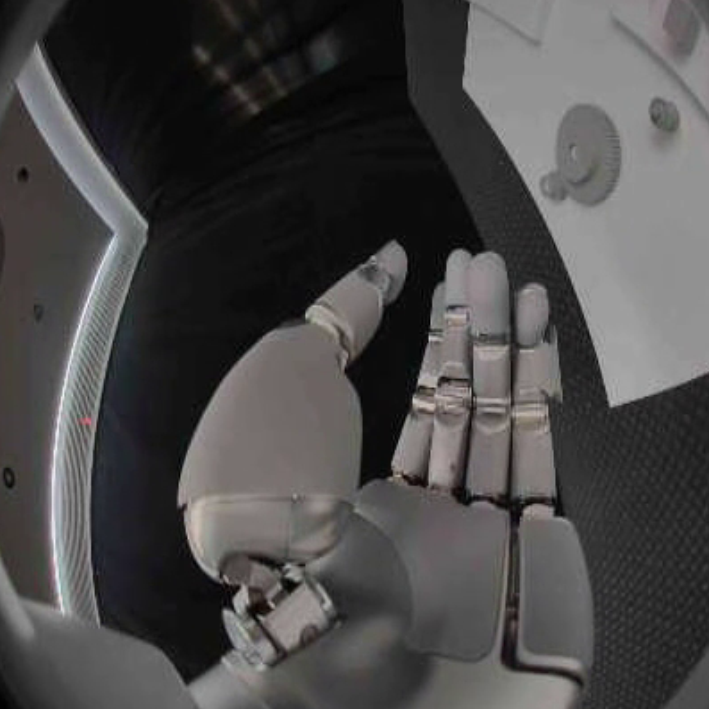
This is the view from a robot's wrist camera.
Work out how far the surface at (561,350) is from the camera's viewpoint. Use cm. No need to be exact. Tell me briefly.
Along the camera's viewing axis, the surface at (561,350) is 19 centimeters out.

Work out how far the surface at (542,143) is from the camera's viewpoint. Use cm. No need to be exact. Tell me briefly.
Along the camera's viewing axis, the surface at (542,143) is 15 centimeters out.

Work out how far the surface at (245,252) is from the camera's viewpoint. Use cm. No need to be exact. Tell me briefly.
Along the camera's viewing axis, the surface at (245,252) is 111 centimeters out.

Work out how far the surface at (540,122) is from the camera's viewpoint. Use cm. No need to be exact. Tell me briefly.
Along the camera's viewing axis, the surface at (540,122) is 14 centimeters out.

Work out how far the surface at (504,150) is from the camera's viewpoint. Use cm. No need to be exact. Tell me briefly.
Along the camera's viewing axis, the surface at (504,150) is 21 centimeters out.

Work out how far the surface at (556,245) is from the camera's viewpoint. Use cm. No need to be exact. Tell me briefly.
Along the camera's viewing axis, the surface at (556,245) is 17 centimeters out.

